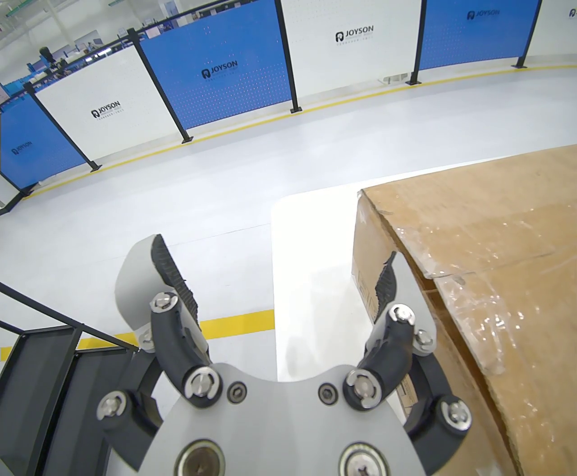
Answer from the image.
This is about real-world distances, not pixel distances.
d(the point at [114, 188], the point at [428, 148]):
3.0 m
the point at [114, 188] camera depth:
2.3 m
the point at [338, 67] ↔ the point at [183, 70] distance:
1.7 m
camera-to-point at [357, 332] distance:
0.3 m
